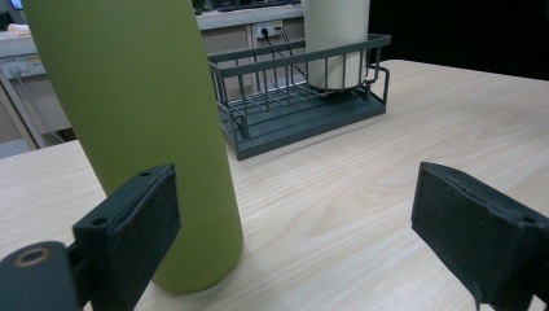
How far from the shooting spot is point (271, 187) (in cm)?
27.3

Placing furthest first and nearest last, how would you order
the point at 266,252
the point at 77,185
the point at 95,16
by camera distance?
the point at 77,185
the point at 266,252
the point at 95,16

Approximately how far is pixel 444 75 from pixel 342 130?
32.4cm

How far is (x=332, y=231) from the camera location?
0.22m

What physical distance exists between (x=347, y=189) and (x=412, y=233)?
0.07m

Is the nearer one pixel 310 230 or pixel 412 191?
pixel 310 230

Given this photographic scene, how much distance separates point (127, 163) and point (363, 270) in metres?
0.15

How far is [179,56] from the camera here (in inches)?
4.80

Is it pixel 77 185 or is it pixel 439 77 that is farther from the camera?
pixel 439 77

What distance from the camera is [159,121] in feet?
0.42

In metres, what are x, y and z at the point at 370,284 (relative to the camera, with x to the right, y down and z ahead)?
(0.060, 0.080, 0.174)

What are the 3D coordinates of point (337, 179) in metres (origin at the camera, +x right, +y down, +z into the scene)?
(0.061, 0.023, 0.273)

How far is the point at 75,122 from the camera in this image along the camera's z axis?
125mm

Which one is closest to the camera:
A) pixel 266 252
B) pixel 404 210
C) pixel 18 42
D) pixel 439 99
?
pixel 266 252

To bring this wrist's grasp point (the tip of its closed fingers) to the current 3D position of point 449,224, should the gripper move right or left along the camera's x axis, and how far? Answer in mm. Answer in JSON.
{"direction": "right", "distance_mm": 40}

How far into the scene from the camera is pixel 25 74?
1.21m

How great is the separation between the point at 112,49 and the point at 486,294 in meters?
0.14

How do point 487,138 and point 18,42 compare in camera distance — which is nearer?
point 487,138

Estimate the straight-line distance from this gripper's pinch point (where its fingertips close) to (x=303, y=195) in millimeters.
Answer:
148

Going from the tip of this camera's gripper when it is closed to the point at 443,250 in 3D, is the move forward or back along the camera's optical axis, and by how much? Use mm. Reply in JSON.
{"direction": "back", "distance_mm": 31}

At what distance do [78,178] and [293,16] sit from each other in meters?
1.65

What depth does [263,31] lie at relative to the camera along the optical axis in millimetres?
1666

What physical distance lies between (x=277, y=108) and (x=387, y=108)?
6.78 inches

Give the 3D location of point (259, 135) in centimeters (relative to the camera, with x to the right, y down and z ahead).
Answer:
(-1.8, -2.4, 33.6)

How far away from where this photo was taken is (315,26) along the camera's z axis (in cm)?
33.8

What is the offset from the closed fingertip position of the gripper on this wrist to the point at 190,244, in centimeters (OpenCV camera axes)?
(-5.7, 4.2, 4.4)

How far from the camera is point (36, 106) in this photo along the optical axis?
50.90 inches
